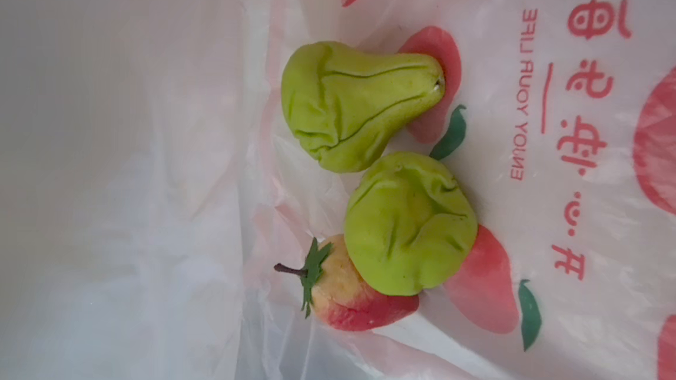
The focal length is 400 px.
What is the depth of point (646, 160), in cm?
13.7
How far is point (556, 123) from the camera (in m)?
0.159
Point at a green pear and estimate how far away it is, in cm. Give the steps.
Location: (353, 95)
Edge pixels: (281, 99), (414, 118)
Apparent size = √((414 − 281)² + (118 − 99)²) = 134 px
Real size ≈ 6.5 cm
Distance from the camera = focal length × real size ÷ apparent size = 400 × 6.5 ÷ 134 = 19.4 cm
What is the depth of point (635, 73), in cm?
13.3
